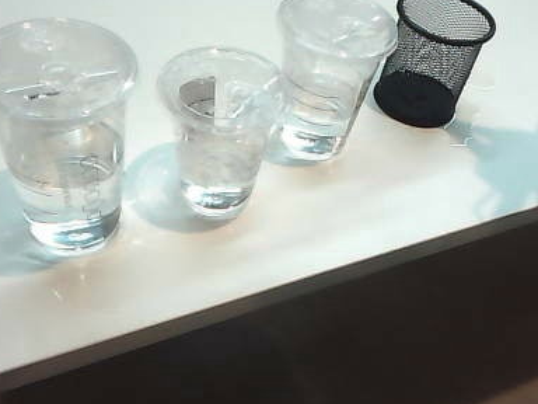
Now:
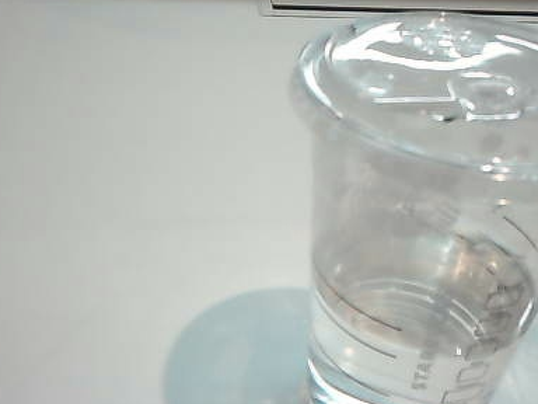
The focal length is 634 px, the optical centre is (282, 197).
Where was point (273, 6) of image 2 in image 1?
out of view
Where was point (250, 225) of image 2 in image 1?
out of view
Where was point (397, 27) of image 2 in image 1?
[17, 38]
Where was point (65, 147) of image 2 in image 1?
out of view
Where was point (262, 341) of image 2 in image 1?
out of view
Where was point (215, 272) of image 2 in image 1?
out of view
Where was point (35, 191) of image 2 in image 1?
out of view
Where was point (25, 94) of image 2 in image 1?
out of view
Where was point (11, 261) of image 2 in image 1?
out of view
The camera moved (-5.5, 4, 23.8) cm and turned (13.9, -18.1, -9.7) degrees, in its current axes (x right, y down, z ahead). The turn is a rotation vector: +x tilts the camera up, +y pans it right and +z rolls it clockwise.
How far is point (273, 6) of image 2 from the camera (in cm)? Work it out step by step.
Same point in image 1: out of view, so can't triangulate
Estimated depth ≈ 63.4 cm
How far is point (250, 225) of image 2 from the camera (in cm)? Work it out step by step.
Same point in image 1: out of view, so can't triangulate
Estimated depth ≈ 35.1 cm
